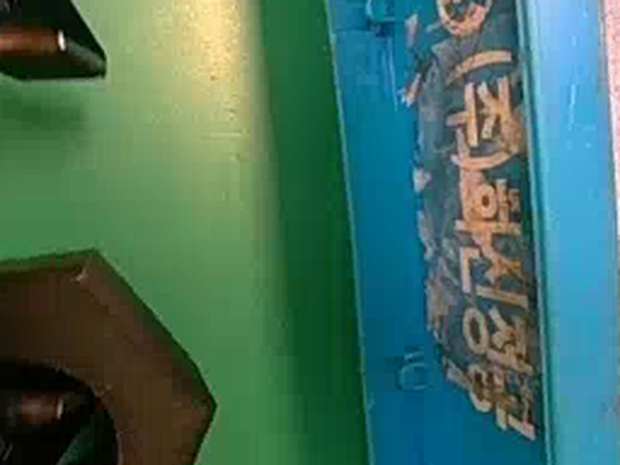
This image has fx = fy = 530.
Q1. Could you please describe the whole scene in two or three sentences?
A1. A bright green surface fills the left and middle of the view, with a dark, angular part that has a round opening at the lower left and another dark piece at the upper left. On the right is a blue object carrying a worn, peeling label with Korean lettering that runs sideways. A narrow strip of a pale, speckled surface shows at the far right edge.

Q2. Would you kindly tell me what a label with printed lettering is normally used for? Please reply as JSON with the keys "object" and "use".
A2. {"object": "label with printed lettering", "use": "identifying an item, such as showing its owner, maker or contents"}

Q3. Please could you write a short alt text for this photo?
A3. Close-up of a green surface beside a blue object with worn Korean lettering.

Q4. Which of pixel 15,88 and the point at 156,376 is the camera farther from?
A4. Pixel 15,88

